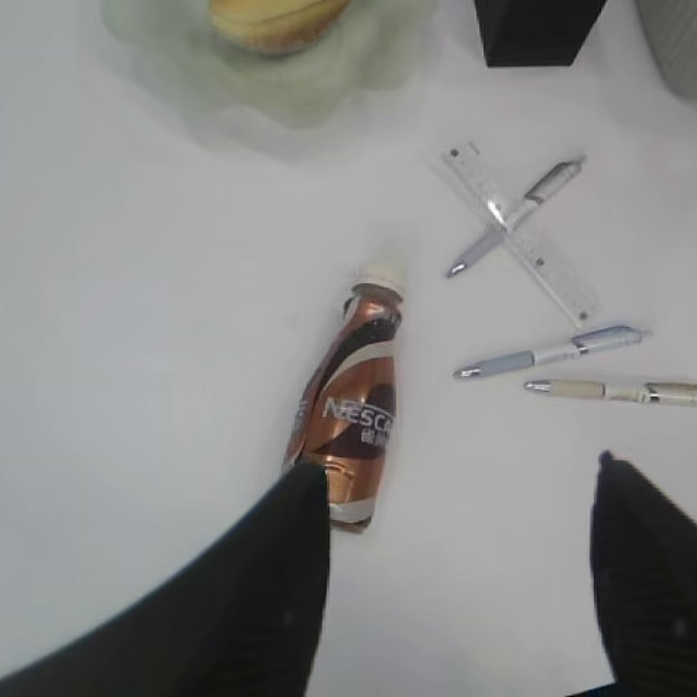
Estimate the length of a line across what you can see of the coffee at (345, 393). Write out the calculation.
Physical span ≈ 5.4 cm
Edge pixels: (306, 385), (395, 405)
Span in pixels = √((395 - 306)² + (405 - 385)²) = 91 px
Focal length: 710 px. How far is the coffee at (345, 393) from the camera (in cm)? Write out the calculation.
Distance = focal length × physical span / span in pixels = 710 × 5.4 / 91 = 42.1 cm
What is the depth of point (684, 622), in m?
0.08
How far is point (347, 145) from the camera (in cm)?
51.8
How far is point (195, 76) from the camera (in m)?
0.51
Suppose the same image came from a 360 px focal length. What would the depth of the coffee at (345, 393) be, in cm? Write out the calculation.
Distance = focal length × physical span / span in pixels = 360 × 5.4 / 91 = 21.4 cm
